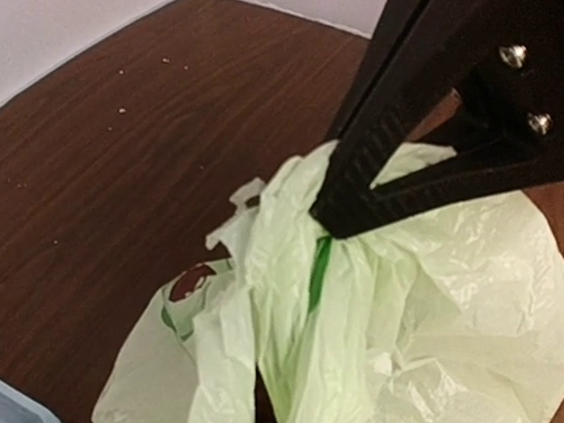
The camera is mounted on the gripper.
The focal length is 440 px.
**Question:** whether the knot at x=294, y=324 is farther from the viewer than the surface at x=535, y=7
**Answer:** yes

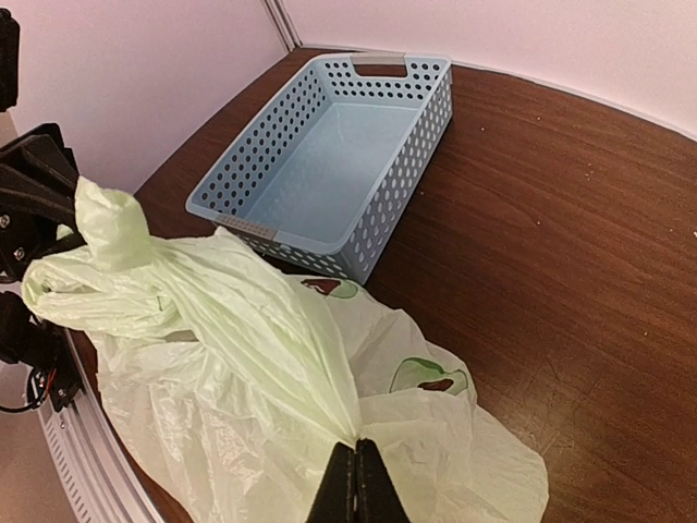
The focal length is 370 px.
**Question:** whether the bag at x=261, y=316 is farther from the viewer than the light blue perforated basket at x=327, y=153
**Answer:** no

